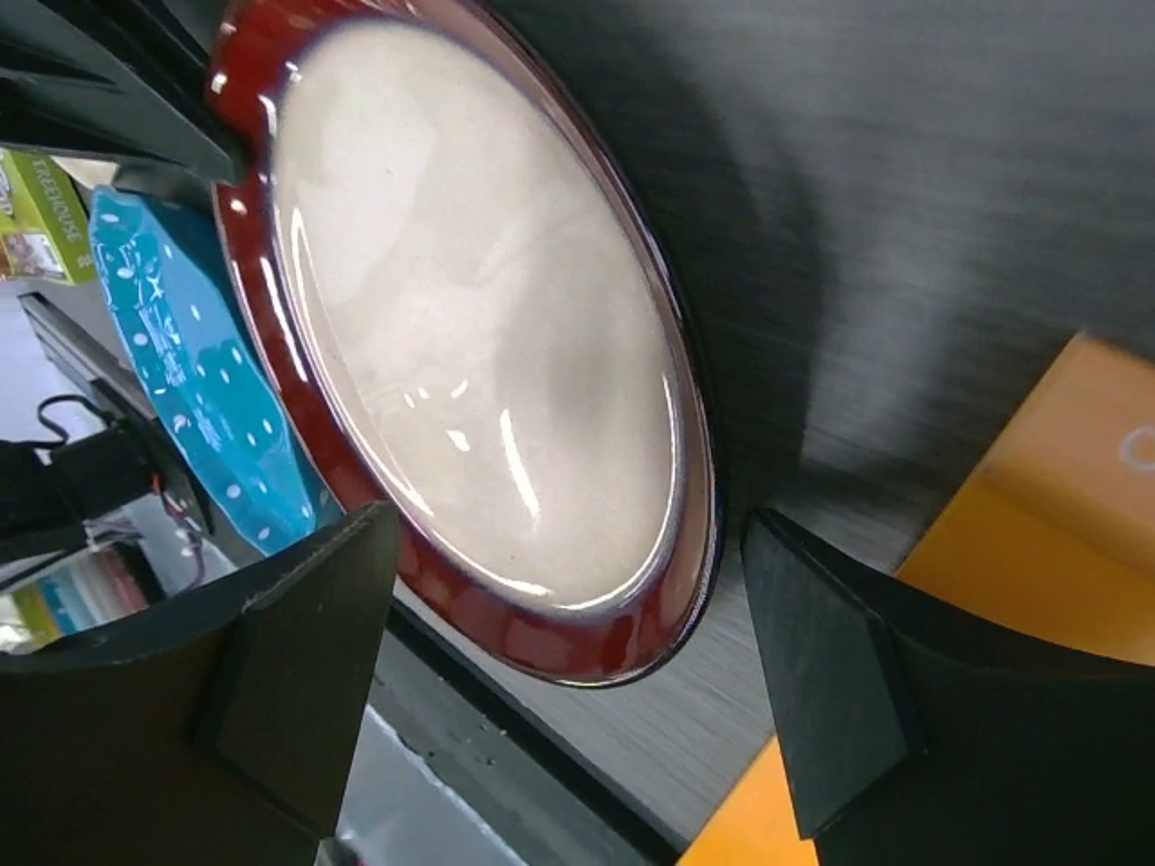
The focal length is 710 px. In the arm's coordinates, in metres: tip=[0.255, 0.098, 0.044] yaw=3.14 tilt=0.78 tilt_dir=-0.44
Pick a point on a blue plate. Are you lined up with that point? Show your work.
Blue plate: at (181, 361)
Spot straight below the gripper: (636, 469)
Offset right in the picture ≈ -0.308 m
Offset up in the picture ≈ -0.077 m (as if seen from straight overhead; perspective puts the point's pixel above the landing spot)
Picture right, in the arm's axes = (cos(yaw), sin(yaw)) = (cos(3.14), sin(3.14)) = (-1.000, 0.002)
Picture up, in the arm's axes = (-sin(yaw), cos(yaw)) = (-0.002, -1.000)
Move = offset right · picture right + offset up · picture up = -0.308 · (-1.000, 0.002) + (-0.077) · (-0.002, -1.000) = (0.308, 0.076) m
Goal = tip + move = (0.255, 0.098) + (0.308, 0.076) = (0.563, 0.174) m
Length of the move = √(0.308² + 0.076²) = 0.317 m
Lined up (within 0.02 m)? 0.317 ≥ 0.02, so no
